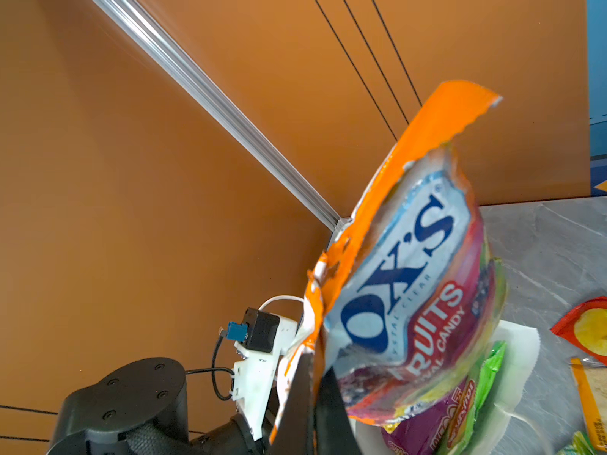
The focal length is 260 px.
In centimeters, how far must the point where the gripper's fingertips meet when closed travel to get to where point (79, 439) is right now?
15.4

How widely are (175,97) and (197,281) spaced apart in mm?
394

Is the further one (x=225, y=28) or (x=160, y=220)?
(x=160, y=220)

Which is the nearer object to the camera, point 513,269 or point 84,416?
point 84,416

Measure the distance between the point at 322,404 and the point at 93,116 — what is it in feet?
2.05

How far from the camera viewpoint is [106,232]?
502mm

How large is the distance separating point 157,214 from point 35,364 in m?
0.29

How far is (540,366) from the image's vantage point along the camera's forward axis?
14.72 inches

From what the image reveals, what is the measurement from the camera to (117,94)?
1.686 feet

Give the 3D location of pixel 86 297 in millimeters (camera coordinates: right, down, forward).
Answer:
(-392, 118, 484)

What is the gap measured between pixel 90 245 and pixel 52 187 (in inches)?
4.23

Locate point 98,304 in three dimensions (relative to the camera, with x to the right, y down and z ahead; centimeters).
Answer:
(-37.8, 13.3, 49.5)

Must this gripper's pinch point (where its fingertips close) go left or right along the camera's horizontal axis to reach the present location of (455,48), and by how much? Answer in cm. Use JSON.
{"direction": "right", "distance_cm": 21.7}

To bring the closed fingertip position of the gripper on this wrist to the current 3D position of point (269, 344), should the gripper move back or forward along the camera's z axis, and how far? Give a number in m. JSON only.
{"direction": "forward", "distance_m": 0.141}

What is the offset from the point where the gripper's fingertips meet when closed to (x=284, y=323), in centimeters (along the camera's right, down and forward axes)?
(-2.0, 3.8, 15.1)

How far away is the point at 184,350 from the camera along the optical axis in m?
0.59

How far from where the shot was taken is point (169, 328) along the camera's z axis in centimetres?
57.0

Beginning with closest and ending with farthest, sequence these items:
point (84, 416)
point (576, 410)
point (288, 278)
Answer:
1. point (84, 416)
2. point (576, 410)
3. point (288, 278)

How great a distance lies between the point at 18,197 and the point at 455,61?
714 millimetres

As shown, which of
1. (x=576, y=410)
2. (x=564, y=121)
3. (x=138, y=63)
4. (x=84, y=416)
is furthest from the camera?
(x=138, y=63)

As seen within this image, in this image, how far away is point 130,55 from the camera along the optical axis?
0.53m

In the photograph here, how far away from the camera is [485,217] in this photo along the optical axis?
535 mm

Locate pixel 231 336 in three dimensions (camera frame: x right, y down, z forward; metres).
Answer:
(-0.063, 0.089, 0.231)

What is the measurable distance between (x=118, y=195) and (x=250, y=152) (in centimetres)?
31.6

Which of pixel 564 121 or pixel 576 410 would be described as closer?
pixel 576 410

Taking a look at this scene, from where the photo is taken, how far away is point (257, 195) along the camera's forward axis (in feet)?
2.34

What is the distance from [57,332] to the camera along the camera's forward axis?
0.46m
